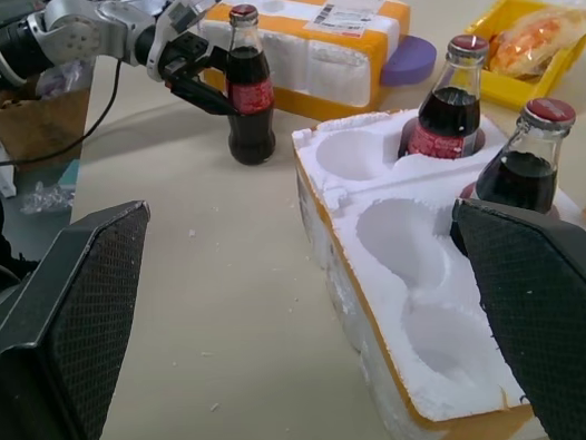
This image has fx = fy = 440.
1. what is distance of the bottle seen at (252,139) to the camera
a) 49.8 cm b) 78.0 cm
a
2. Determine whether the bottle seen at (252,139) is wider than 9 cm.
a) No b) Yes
a
